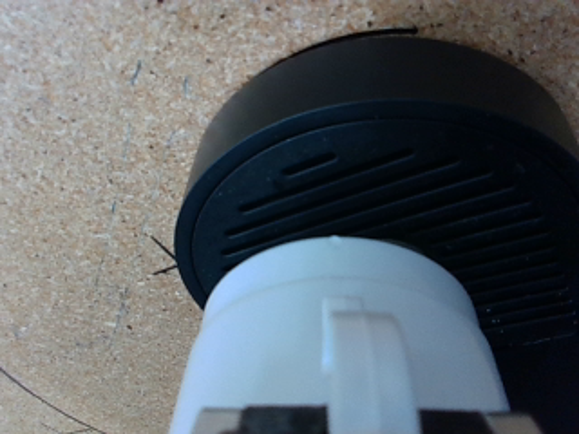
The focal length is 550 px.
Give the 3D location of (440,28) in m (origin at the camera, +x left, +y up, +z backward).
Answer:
(-0.035, 0.046, -0.137)

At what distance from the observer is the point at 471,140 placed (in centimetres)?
12.3

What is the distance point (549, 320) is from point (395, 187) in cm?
7.4

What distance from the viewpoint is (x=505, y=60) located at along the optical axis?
0.14 meters

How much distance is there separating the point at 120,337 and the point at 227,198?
14.0 cm

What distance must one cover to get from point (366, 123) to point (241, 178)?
34mm

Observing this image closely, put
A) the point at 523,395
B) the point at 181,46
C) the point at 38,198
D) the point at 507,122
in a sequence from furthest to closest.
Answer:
the point at 38,198, the point at 523,395, the point at 181,46, the point at 507,122

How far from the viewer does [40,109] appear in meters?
0.16

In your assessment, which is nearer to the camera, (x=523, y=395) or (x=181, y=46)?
(x=181, y=46)

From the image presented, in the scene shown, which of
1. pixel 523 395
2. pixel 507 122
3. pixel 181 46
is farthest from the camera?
pixel 523 395

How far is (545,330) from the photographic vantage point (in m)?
0.17

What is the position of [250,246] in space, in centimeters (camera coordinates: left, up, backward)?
(1.3, -0.9, -15.4)

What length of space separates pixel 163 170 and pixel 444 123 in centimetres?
9.4

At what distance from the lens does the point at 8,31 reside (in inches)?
5.71

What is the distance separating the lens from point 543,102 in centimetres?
13.5

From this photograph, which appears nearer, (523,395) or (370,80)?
(370,80)

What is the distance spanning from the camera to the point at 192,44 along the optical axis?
0.14m

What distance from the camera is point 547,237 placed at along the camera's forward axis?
0.14 meters

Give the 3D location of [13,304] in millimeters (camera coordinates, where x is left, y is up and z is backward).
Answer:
(122, -38, -238)

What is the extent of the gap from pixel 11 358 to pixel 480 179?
0.24 meters

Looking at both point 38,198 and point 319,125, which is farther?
point 38,198

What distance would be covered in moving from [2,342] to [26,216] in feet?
0.32

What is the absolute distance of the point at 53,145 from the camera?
0.17 m
